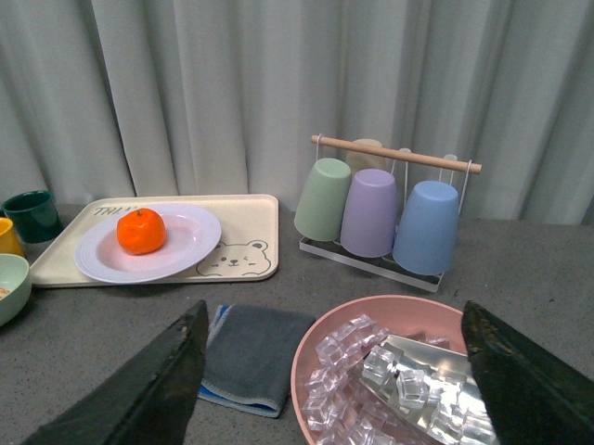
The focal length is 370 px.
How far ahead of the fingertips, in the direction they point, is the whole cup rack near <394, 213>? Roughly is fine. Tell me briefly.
Around 0.37 meters to go.
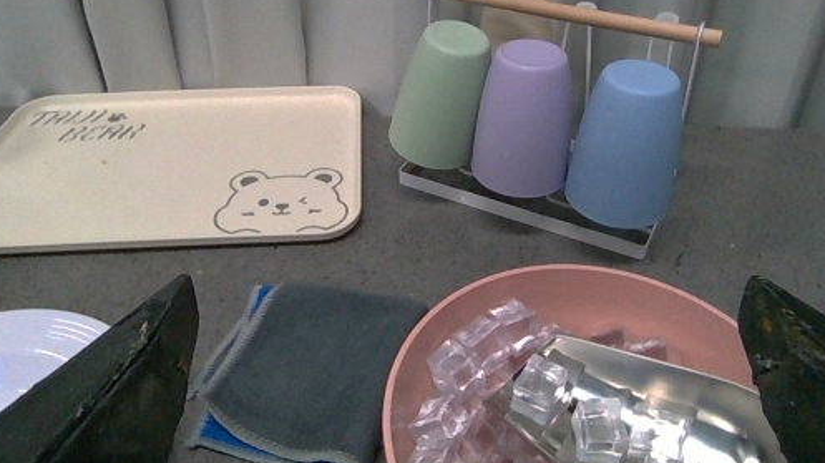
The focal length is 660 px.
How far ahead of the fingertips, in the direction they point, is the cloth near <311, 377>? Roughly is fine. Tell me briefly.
Around 0.21 meters to go.
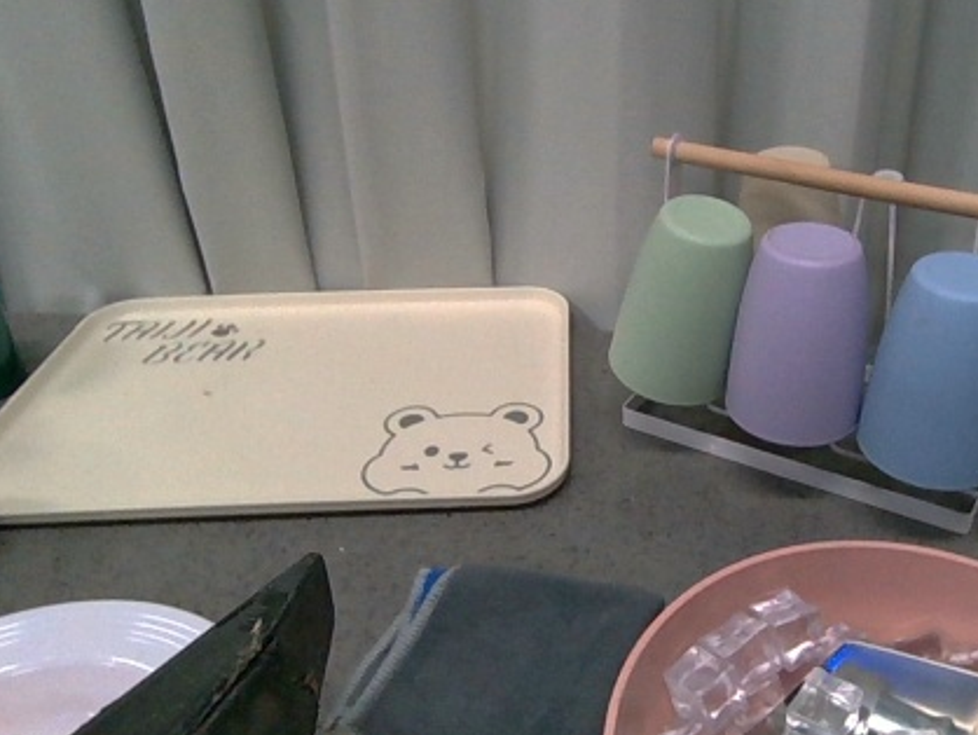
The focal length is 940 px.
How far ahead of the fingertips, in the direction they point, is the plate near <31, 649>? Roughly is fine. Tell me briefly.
Around 0.23 meters to go.
